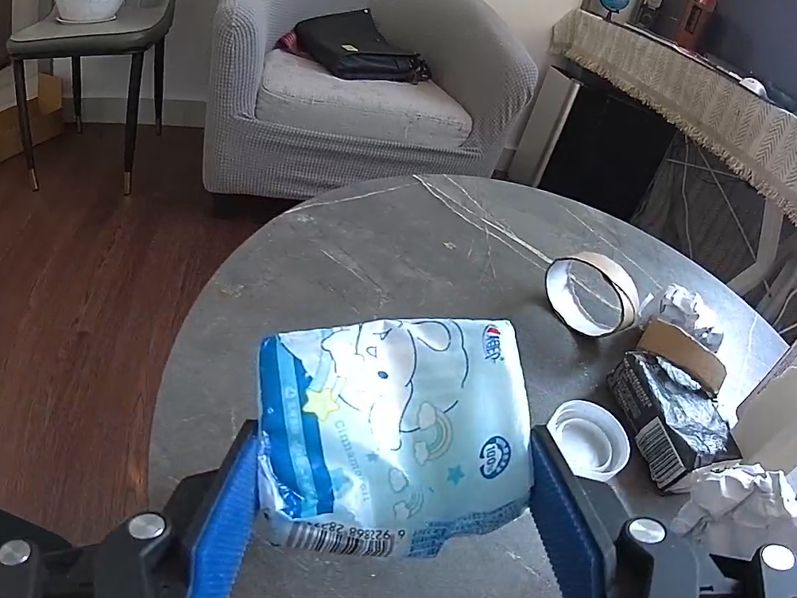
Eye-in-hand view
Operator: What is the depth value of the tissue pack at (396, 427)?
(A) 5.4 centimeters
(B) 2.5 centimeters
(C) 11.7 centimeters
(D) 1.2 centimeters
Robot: C
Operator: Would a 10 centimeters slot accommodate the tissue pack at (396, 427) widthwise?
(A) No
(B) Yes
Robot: B
